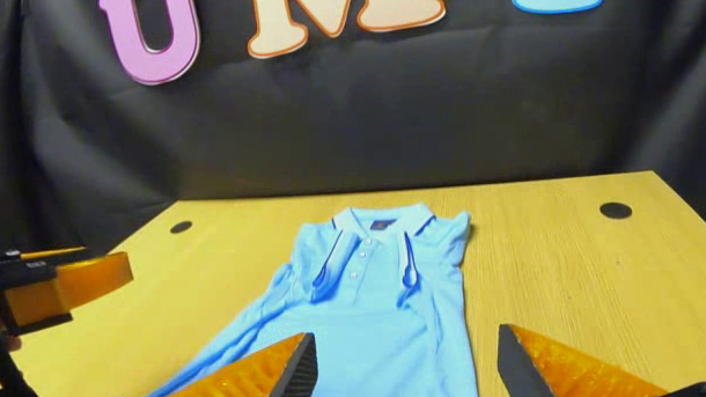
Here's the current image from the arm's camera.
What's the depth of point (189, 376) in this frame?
The depth is 34.9 centimeters.
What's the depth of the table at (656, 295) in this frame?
The depth is 30.6 centimeters.
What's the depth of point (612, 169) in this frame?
The depth is 60.7 centimeters.
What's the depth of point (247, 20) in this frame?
The depth is 58.5 centimeters.
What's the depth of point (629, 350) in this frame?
The depth is 26.2 centimeters.
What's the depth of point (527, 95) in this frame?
The depth is 57.1 centimeters.
